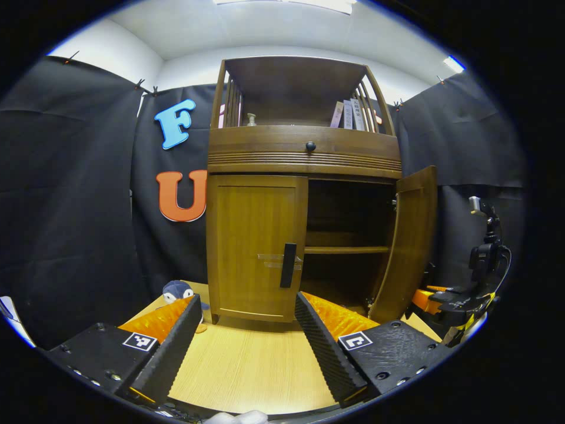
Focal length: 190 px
which of the open top shelf at column 295, row 100 and the surface at column 227, row 113 does the camera see from farther away
(A) the surface at column 227, row 113 (B) the open top shelf at column 295, row 100
Answer: (B)
Camera-to-surface at column 185, row 149 range?
(A) 83cm (B) 155cm
Answer: (A)
Let me know the depth of the surface at column 292, row 335.
(A) 49cm (B) 25cm
Answer: (A)
which of the surface at column 152, row 152 and the surface at column 218, row 92 does the camera see from farther away
(A) the surface at column 218, row 92 (B) the surface at column 152, row 152
Answer: (B)
Between the surface at column 345, row 305 and the surface at column 254, row 258, which is further from where the shot was taken?
(A) the surface at column 345, row 305 (B) the surface at column 254, row 258
Answer: (A)
